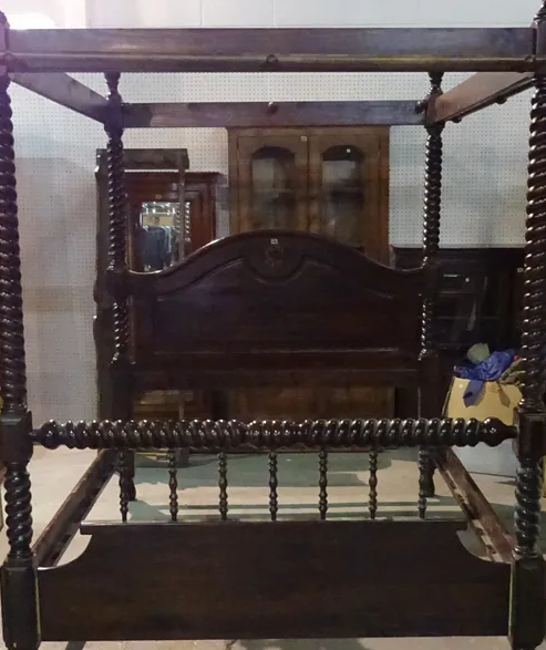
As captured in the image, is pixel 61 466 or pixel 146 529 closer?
pixel 146 529

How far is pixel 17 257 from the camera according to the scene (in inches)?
65.9

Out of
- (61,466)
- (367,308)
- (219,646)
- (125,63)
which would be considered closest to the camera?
(125,63)

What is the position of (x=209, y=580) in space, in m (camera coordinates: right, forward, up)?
(-0.16, 1.81, -0.64)

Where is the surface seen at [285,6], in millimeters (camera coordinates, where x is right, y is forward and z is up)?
(60, 3487, 1580)

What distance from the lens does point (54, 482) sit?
319 cm

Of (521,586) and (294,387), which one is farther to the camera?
(294,387)

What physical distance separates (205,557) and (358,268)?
1348 mm

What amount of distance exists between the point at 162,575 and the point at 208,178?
201cm

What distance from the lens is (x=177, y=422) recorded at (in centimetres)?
176

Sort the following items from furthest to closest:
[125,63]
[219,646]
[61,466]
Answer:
1. [61,466]
2. [219,646]
3. [125,63]

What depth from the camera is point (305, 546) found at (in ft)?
5.95

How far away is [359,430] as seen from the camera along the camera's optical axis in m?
1.73

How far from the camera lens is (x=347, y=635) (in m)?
1.83

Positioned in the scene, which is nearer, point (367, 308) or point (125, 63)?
point (125, 63)

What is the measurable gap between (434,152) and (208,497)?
5.46ft

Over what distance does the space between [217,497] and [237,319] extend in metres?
0.76

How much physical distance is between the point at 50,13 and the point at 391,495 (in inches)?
109

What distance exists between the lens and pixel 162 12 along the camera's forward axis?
11.5 feet

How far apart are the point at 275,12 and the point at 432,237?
1.52m

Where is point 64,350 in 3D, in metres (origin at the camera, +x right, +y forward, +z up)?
(-1.10, 3.76, -0.13)

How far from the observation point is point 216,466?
3.35 metres

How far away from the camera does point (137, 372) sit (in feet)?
9.15
